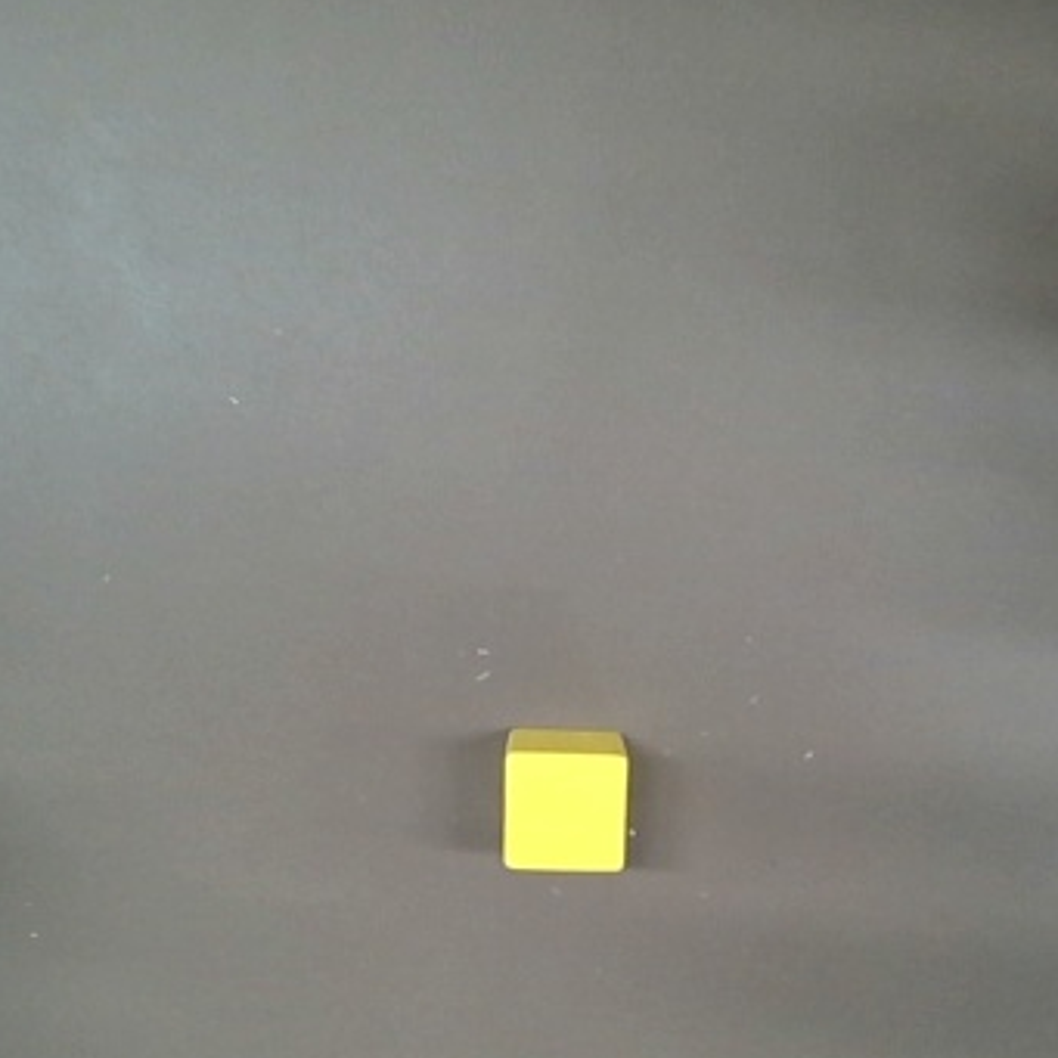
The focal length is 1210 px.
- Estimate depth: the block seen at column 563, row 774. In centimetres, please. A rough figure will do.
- 49 centimetres
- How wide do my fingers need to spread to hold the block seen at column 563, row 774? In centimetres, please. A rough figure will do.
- 5 centimetres
